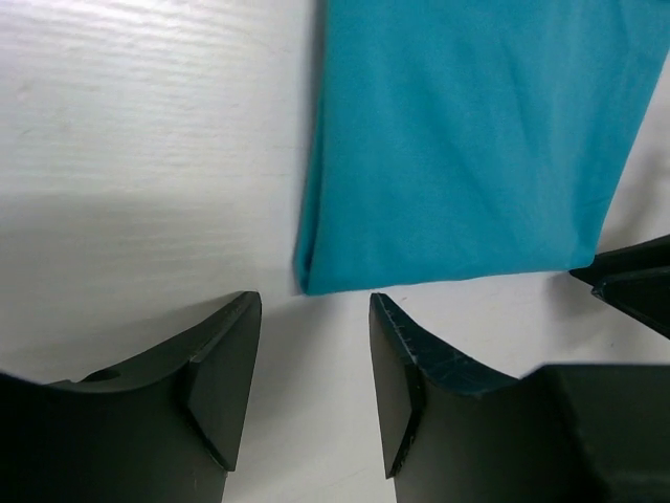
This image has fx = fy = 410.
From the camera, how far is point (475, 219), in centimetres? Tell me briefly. Along the camera's viewing axis, point (475, 219) is 20.3 centimetres out.
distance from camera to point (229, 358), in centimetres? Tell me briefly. The distance between the lens and point (229, 358) is 10.7 centimetres.
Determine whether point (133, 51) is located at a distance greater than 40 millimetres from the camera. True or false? true
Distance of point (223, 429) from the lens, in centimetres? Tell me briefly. Measured from the camera, point (223, 429) is 10.1 centimetres away.
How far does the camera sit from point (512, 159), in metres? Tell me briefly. Point (512, 159) has a depth from the camera of 0.205 metres.
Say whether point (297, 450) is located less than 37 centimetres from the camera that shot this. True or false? true
